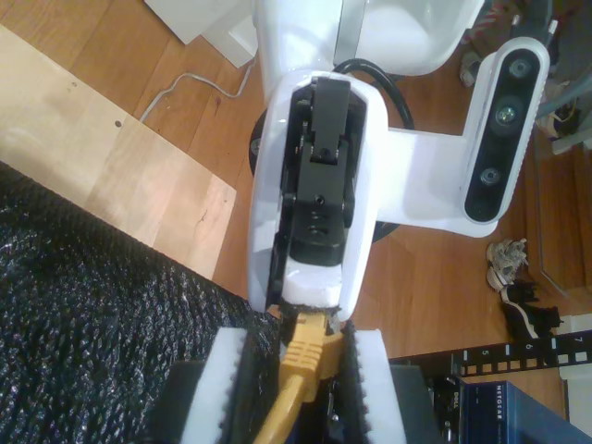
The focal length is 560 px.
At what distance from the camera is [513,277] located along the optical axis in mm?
2974

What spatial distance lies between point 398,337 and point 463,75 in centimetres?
180.0

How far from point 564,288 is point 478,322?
0.638 meters

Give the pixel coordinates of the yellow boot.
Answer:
(299, 365)

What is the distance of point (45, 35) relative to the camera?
152.9 centimetres

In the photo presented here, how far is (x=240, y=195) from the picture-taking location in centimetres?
188.7

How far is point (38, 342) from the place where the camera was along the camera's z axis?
446 millimetres

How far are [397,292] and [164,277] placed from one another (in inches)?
73.58

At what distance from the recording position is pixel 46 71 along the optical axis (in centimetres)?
62.7

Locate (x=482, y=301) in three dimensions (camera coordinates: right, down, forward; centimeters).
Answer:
(89.4, 40.5, 281.9)

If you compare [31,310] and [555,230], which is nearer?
[31,310]

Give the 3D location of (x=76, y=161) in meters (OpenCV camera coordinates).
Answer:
(-0.249, -0.064, 0.623)

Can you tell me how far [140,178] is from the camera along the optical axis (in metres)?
0.673

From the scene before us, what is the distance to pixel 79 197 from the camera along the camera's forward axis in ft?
2.011

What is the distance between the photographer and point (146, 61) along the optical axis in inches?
69.28

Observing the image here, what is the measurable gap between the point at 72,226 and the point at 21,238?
0.143ft

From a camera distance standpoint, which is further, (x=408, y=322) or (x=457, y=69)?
(x=457, y=69)

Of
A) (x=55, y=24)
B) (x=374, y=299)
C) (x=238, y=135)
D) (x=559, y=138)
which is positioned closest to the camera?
(x=55, y=24)
